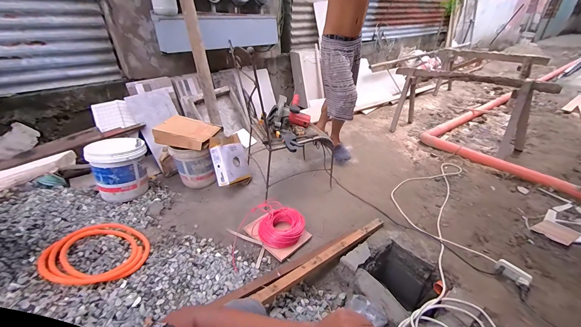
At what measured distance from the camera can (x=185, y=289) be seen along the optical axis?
1.066 metres

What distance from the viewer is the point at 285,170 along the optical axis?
6.279 ft

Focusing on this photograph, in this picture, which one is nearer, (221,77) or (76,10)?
(76,10)

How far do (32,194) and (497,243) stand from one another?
2.462 meters

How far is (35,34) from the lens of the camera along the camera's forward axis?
156.3cm

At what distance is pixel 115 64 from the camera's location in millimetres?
1874

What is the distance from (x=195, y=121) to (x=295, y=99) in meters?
0.687

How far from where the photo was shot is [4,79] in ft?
4.887

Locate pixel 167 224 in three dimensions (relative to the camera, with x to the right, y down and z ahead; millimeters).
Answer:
(-707, 348, 1443)

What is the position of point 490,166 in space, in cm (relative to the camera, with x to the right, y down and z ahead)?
(146.2, 2.1, 184.5)

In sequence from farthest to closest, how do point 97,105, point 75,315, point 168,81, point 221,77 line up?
point 221,77 > point 168,81 > point 97,105 > point 75,315

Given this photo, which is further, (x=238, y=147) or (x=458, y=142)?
(x=458, y=142)

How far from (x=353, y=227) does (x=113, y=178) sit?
1392 millimetres

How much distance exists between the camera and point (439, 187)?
1687 mm

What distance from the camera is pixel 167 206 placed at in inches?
61.82

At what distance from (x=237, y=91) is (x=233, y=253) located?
1.541 m

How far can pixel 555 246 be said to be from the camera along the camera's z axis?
49.26 inches

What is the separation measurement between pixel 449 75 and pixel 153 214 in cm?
247.7

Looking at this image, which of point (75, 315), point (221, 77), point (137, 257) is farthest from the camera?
point (221, 77)

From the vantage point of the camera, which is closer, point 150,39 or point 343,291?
point 343,291

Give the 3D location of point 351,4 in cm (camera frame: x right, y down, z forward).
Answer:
(36.3, -94.3, 149.6)

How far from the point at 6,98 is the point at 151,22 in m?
0.976

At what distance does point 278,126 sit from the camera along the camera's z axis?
59.05 inches
